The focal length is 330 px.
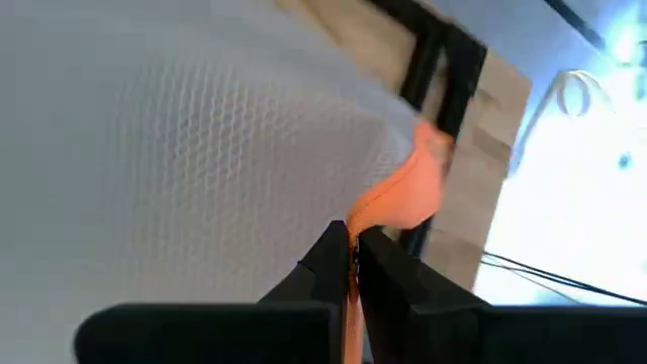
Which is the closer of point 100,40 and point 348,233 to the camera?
point 348,233

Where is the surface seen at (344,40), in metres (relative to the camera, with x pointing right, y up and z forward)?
(0.020, 0.136, 0.313)

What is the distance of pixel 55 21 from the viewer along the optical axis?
0.22 meters

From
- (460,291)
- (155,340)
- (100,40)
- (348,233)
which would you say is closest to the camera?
(155,340)

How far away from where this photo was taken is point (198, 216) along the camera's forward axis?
256 mm

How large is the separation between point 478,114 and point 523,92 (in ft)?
0.27

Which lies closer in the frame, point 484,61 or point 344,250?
point 344,250

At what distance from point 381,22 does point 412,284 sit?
0.32m

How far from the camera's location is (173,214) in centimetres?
25.0

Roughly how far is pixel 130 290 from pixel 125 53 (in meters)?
0.17

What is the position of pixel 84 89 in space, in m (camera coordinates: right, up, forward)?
(-0.167, 0.066, 0.227)

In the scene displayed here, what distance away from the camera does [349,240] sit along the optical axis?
9.0 cm

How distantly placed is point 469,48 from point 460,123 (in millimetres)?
81

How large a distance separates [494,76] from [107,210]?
40.9 centimetres

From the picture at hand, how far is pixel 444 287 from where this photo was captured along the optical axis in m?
0.06

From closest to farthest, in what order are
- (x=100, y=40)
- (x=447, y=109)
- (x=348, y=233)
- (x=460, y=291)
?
(x=460, y=291) → (x=348, y=233) → (x=100, y=40) → (x=447, y=109)

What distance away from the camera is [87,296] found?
0.752 feet

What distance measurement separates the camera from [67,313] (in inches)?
8.79

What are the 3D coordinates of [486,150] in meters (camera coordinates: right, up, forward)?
(0.191, 0.039, 0.383)

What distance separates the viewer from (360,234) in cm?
9.4

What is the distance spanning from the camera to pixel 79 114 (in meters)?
0.23

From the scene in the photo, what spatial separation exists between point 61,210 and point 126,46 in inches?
4.89

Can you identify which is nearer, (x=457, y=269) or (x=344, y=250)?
(x=344, y=250)
